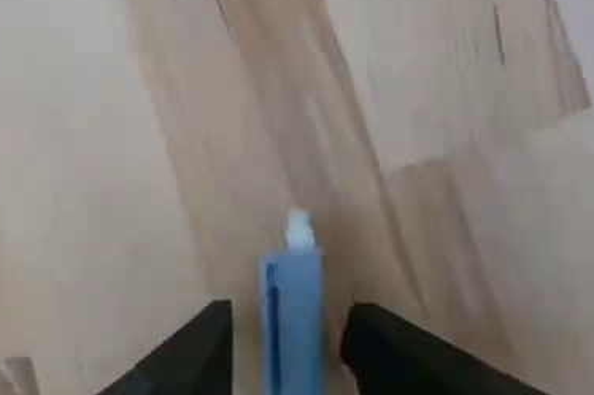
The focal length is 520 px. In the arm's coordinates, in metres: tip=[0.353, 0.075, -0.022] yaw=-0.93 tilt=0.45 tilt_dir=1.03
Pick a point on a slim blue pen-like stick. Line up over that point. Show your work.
Slim blue pen-like stick: pixel (291, 354)
Spot straight below the gripper: (299, 325)
Gap right in the picture ≈ -0.001 m
Gap up in the picture ≈ -0.007 m
Picture right, in the arm's axes = (cos(yaw), sin(yaw)) = (cos(-0.93), sin(-0.93)) = (0.598, -0.802)
Picture up, in the arm's axes = (-sin(yaw), cos(yaw)) = (0.802, 0.598)
Move = gap right × picture right + gap up × picture up = -0.001 × (0.598, -0.802) + (-0.007) × (0.802, 0.598) = (-0.006, -0.003) m
Target = tip + move = (0.353, 0.075) + (-0.006, -0.003) = (0.347, 0.072) m
Distance to move = √((-0.006)² + (-0.003)²) = 0.007 m
Lined up to begin with (within 0.02 m)? 0.007 < 0.02, so yes
